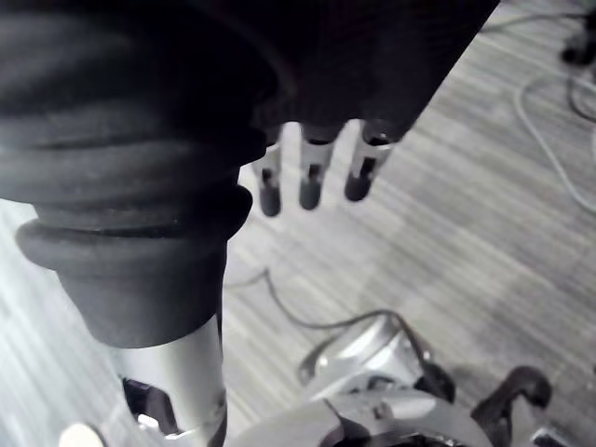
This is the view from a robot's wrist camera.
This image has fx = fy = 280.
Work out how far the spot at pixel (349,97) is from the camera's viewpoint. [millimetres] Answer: 76
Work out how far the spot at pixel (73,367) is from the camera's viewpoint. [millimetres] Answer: 691
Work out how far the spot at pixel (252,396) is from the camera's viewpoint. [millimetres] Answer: 552
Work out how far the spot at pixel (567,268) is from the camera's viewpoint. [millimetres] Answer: 432
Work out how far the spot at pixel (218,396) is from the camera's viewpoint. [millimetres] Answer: 72
